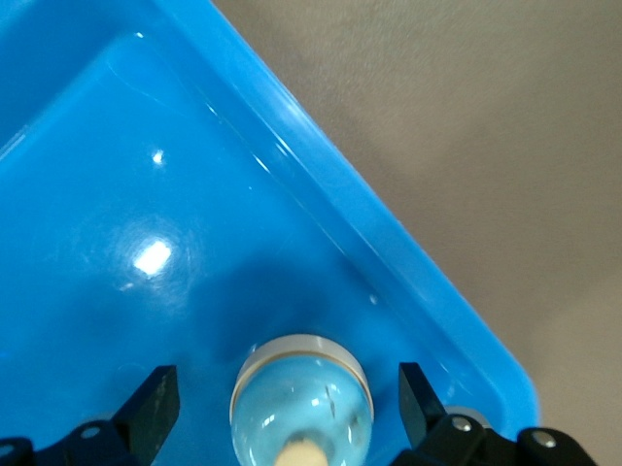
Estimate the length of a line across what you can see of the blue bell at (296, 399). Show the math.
True span ≈ 5.9 cm
Endpoints: (231, 399), (371, 399)
Span in the image = 371 - 231 = 140 px
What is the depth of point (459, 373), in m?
0.162
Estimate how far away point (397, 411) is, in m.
0.180
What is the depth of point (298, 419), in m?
0.138
